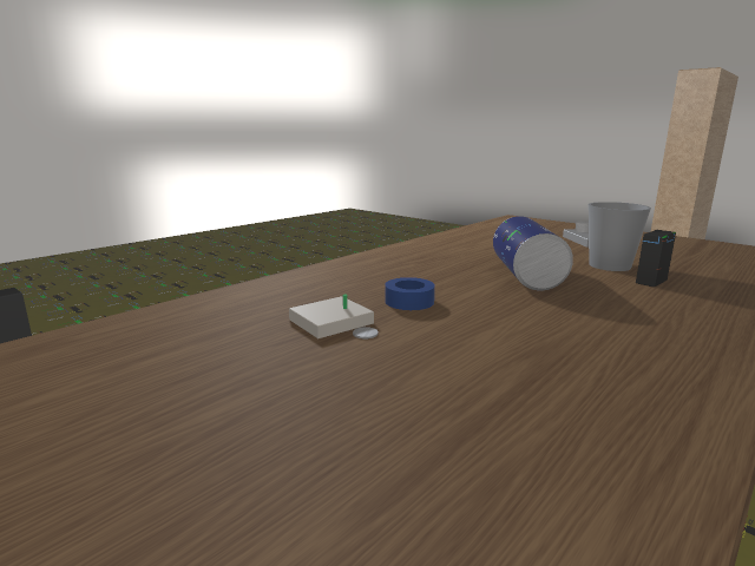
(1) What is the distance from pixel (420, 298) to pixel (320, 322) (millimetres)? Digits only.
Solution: 114
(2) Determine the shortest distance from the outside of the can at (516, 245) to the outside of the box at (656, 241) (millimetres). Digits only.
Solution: 90
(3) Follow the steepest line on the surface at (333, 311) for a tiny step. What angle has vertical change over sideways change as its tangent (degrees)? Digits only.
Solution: 0
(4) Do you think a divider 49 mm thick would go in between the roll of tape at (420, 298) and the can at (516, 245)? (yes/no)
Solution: Yes
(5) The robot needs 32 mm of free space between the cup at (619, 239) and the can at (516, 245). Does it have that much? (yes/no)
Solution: Yes
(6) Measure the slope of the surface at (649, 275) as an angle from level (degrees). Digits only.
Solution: 90
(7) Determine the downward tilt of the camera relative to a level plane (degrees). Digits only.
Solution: 17
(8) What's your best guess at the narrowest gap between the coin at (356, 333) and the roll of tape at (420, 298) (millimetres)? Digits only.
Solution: 60
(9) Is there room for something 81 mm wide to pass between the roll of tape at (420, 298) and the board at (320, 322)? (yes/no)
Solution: No
